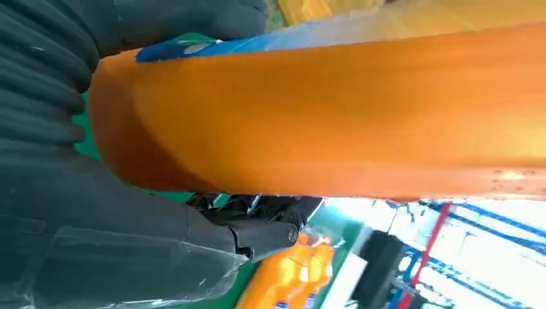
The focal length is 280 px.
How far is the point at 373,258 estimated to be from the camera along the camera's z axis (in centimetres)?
98.3

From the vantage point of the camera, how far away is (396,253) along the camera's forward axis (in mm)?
977

